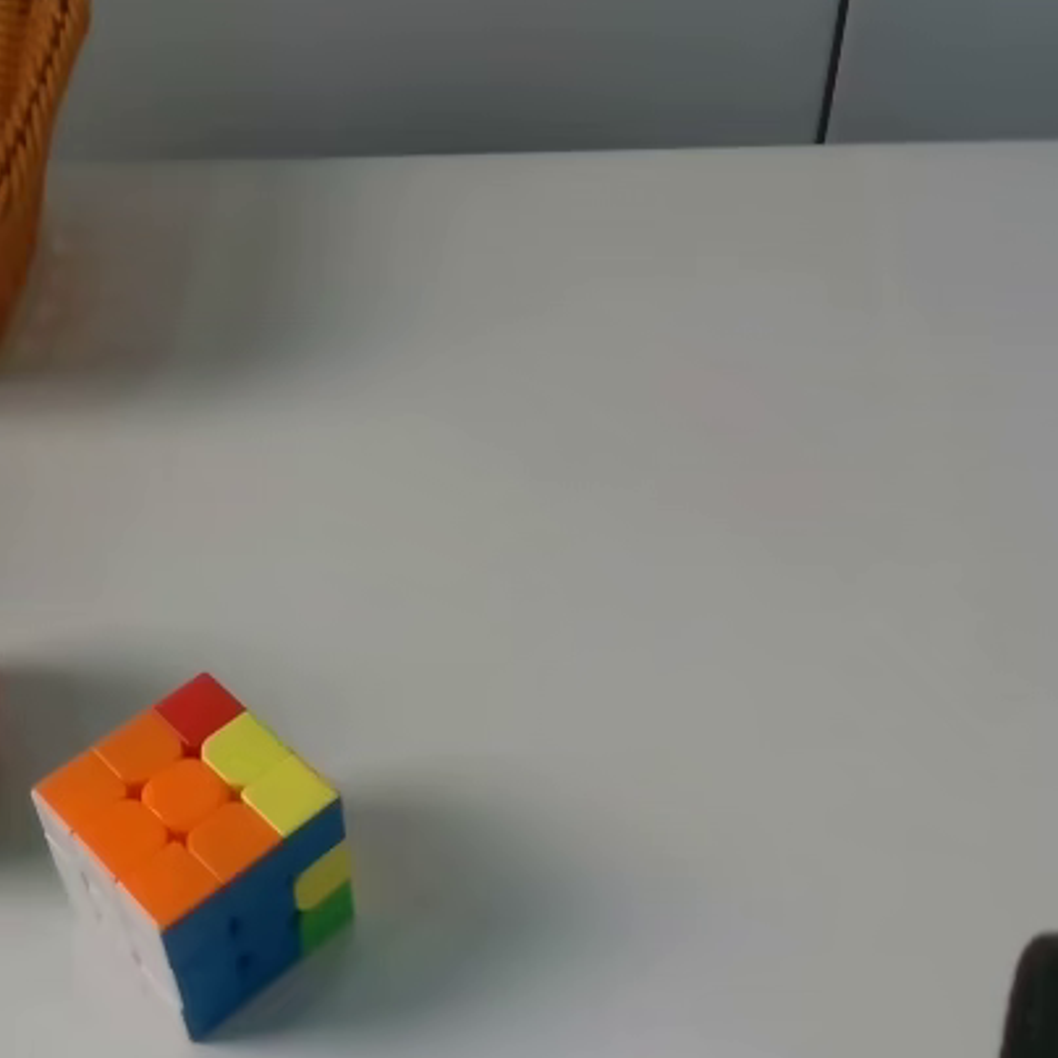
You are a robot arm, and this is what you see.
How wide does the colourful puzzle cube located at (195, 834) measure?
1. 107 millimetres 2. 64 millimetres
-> 2.
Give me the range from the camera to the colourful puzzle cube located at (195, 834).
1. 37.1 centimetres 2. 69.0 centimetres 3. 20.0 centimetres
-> 1.
